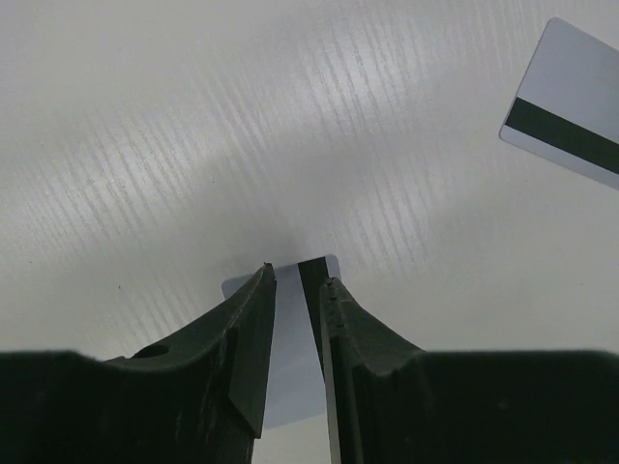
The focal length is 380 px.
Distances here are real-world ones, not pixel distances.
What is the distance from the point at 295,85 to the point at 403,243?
0.275 ft

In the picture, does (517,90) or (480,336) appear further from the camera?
(480,336)

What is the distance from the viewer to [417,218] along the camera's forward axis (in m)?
0.173

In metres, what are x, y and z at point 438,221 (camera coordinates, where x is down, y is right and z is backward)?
(-0.007, 0.059, -0.175)

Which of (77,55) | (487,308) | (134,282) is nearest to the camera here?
(77,55)

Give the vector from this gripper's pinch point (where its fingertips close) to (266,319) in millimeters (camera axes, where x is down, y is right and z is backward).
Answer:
(14, -12, -1)

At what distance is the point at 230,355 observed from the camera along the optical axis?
86mm

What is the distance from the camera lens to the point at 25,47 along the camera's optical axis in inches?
5.10

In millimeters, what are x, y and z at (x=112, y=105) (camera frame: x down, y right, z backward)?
(-48, -74, -139)

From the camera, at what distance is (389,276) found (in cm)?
17.9

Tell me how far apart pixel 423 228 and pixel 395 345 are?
0.343 ft

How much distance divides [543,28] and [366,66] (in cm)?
7.8

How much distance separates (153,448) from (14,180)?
135 millimetres

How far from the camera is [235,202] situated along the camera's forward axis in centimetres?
15.7

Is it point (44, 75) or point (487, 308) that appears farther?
point (487, 308)

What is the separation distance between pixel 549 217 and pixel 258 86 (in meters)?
0.151

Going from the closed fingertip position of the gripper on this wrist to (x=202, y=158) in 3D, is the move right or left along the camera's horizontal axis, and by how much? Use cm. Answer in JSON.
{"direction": "left", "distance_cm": 3.7}

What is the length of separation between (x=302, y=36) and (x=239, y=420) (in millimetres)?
132

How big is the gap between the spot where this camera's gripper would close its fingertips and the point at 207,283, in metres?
0.042

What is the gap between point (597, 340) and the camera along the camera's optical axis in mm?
213

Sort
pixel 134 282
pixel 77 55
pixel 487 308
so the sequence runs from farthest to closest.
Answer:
pixel 487 308 > pixel 134 282 > pixel 77 55

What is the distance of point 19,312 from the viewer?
15.5cm

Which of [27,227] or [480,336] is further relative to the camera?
[480,336]

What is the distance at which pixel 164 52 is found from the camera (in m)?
0.137

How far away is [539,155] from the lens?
174mm

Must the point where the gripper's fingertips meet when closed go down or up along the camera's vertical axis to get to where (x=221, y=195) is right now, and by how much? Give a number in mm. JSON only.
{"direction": "up", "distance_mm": 35}

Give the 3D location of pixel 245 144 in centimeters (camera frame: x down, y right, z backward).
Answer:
(-3.7, -2.7, -15.1)
